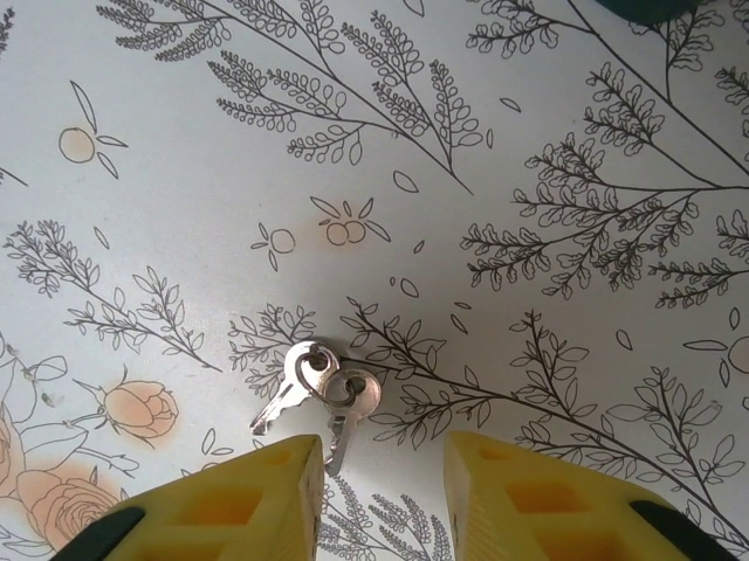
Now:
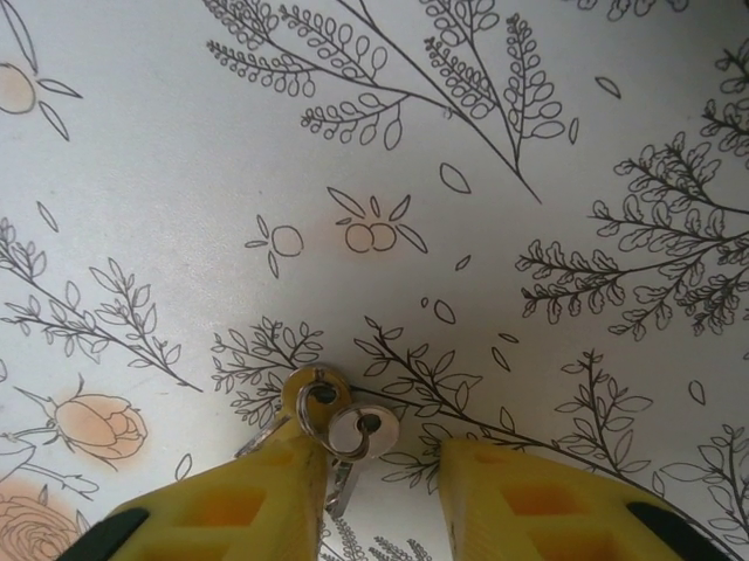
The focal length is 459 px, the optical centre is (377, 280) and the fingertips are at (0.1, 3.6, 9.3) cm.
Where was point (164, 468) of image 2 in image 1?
[192, 443]
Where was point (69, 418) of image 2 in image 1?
[115, 404]
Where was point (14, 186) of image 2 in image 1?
[77, 216]
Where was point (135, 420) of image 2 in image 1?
[168, 401]
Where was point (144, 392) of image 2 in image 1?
[175, 375]
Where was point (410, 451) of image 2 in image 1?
[394, 411]
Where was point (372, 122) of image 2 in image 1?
[339, 145]
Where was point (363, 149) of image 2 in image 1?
[334, 166]
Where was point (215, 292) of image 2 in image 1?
[229, 287]
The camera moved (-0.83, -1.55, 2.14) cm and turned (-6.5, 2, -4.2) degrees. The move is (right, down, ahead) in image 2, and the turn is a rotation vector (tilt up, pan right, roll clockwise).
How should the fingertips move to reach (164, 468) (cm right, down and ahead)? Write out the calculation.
Match in image 1: (192, 443)
Lens distortion: small
With the camera's turn undone = (192, 443) rotated by (6.5, -2, 4.2) degrees = (170, 374)
Disparity in y = 374 − 468 = -94 px
Pixels from centre = 374 − 280 = 94 px
Depth = (focal length × move down − pixels from centre × move ahead) / disparity = (459 × (-1.55) − 94 × 2.14) / (-94) = (-711.45 − 201.16) / (-94) = -912.61 / (-94) = 9.7 cm
Right of the camera = (x − centre x) × depth / focal length = (164 − 377) × 9.7 / 459 = -4.5 cm
Down from the camera = (y − centre y) × depth / focal length = (468 − 280) × 9.7 / 459 = 4.0 cm
Offset = (right, down, depth) − fingertips = (-4.5, 4.0, 9.7) − (0.1, 3.6, 9.3) = (-4.6, 0.4, 0.4) cm
Would the fingertips close on that exact spot? maybe
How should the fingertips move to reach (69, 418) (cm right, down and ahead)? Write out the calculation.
Match in image 1: (115, 404)
Lens distortion: small
With the camera's turn undone = (115, 404) rotated by (6.5, -2, 4.2) degrees = (93, 332)
Disparity in y = 332 − 418 = -86 px
Pixels from centre = 332 − 280 = 52 px
Depth = (focal length × move down − pixels from centre × move ahead) / disparity = (459 × (-1.55) − 52 × 2.14) / (-86) = (-711.45 − 111.28) / (-86) = -822.73 / (-86) = 9.6 cm
Right of the camera = (x − centre x) × depth / focal length = (69 − 377) × 9.6 / 459 = -6.4 cm
Down from the camera = (y − centre y) × depth / focal length = (418 − 280) × 9.6 / 459 = 2.9 cm
Offset = (right, down, depth) − fingertips = (-6.4, 2.9, 9.6) − (0.1, 3.6, 9.3) = (-6.5, -0.7, 0.3) cm
Would the fingertips close on that exact spot? no
